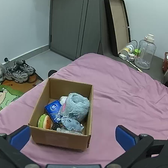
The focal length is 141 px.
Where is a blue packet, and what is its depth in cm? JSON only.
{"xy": [54, 109], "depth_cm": 44.5}
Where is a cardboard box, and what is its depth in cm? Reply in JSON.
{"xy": [44, 138], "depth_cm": 34.4}
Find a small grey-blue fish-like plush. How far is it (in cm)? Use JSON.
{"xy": [72, 124], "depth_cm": 36.1}
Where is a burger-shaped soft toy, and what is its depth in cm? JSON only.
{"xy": [45, 121], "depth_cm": 38.2}
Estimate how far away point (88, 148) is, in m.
0.385
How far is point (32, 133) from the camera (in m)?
0.340
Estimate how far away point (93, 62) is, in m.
0.735
